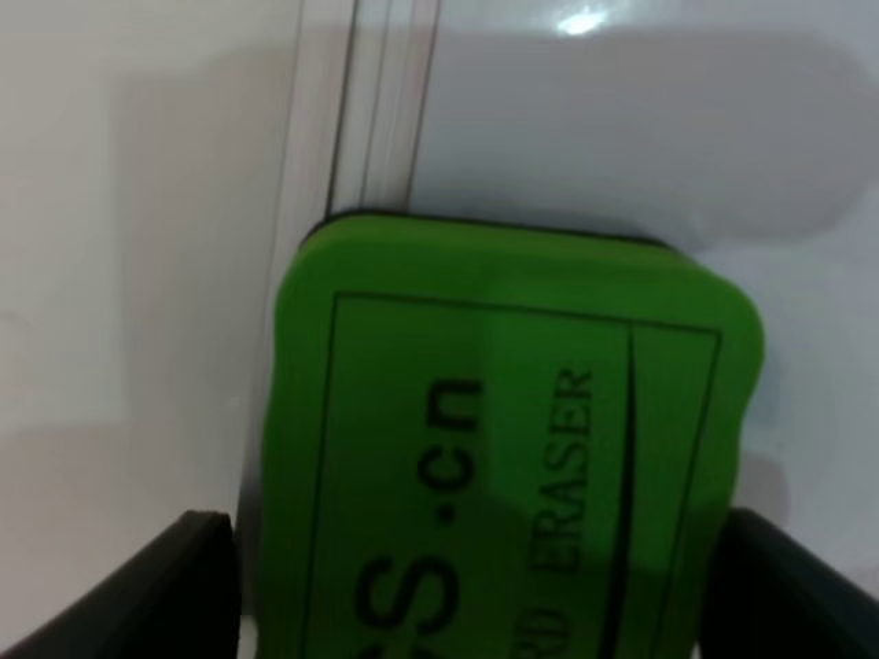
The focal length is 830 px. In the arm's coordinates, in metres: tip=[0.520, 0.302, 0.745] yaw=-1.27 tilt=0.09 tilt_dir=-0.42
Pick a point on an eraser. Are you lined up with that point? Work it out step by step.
Eraser: pixel (508, 440)
Going straight down, the gripper lands at: (470, 536)
Error right in the image ≈ 0.003 m
Error up in the image ≈ 0.024 m
Image right, in the arm's axes = (cos(yaw), sin(yaw)) = (cos(-1.27), sin(-1.27)) = (0.296, -0.955)
Image up, in the arm's axes = (-sin(yaw), cos(yaw)) = (0.955, 0.296)
Move = error right × image right + error up × image up = 0.003 × (0.296, -0.955) + 0.024 × (0.955, 0.296) = (0.024, 0.004) m
New position = tip + move = (0.520, 0.302) + (0.024, 0.004) = (0.544, 0.306) m
Distance to move = √(0.024² + 0.004²) = 0.024 m
Lined up (within 0.02 m)? 0.024 ≥ 0.02, so no
